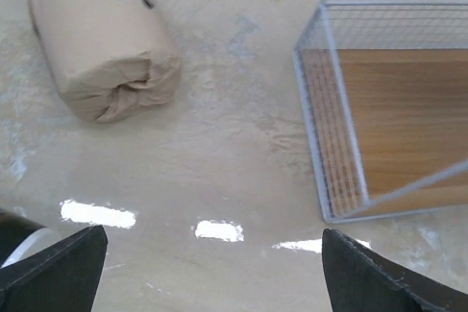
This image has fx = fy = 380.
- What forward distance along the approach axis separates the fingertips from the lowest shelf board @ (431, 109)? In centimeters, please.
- About 25.4 cm, forward only.
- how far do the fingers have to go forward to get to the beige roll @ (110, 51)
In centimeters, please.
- About 17.7 cm.
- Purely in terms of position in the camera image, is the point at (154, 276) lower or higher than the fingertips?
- The point at (154, 276) is lower in the camera image.
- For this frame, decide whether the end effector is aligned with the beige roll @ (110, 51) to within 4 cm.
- no
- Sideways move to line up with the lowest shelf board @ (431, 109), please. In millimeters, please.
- 234 mm right.
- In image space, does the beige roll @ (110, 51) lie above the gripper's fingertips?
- Yes.
